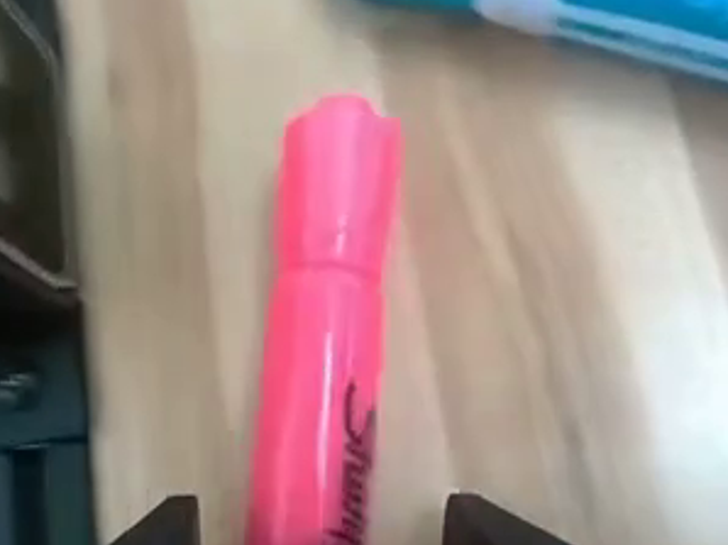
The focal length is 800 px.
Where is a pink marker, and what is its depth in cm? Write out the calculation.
Pixel: (316, 453)
Opposite edges: (254, 454), (373, 466)
Span in the image = √((373 − 254)² + (466 − 454)²) = 120 px
Physical span ≈ 1.6 cm
Depth = focal length × physical span / span in the image = 800 × 1.6 / 120 = 10.7 cm
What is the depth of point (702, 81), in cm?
11.8
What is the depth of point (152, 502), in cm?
11.9
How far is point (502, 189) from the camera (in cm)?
12.0
